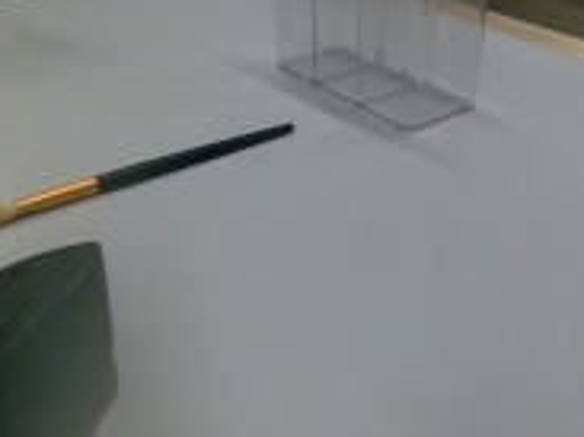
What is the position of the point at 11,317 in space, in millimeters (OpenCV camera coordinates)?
(-28, 10, 74)

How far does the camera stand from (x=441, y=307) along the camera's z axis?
25.4cm

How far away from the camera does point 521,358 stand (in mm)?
229

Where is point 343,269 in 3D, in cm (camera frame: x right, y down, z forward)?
(2.1, 2.0, 27.7)

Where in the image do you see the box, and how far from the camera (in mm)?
(381, 7), 356 mm

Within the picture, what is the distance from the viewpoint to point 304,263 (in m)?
0.281

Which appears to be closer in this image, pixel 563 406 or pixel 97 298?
pixel 97 298

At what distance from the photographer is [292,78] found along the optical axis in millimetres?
442

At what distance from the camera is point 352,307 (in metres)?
0.257

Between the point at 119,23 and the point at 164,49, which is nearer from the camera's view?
the point at 164,49

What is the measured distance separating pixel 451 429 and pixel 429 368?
0.085ft

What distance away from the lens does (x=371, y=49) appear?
374mm

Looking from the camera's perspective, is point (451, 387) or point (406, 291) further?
point (406, 291)

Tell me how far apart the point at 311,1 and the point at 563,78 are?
0.170 m

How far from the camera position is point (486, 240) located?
0.287m

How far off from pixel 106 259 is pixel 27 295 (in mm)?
215

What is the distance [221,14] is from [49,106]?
0.615 ft

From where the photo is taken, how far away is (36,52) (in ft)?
1.590
